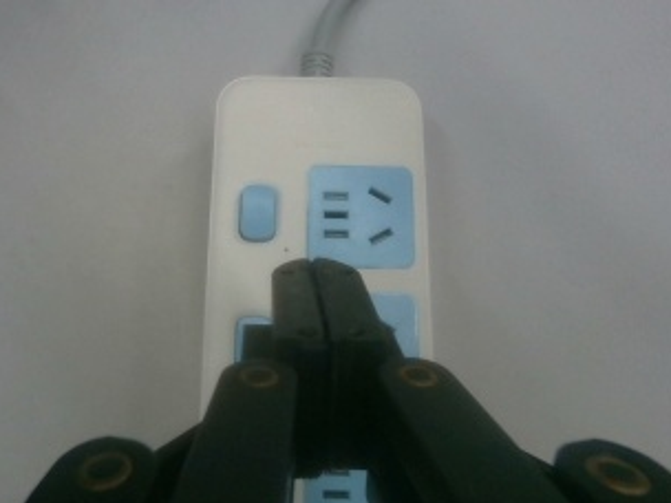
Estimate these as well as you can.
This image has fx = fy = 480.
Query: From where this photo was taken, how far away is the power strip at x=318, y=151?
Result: About 15.9 cm
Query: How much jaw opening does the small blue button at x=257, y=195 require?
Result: About 1.2 cm
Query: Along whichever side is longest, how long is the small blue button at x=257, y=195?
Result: About 1.8 cm
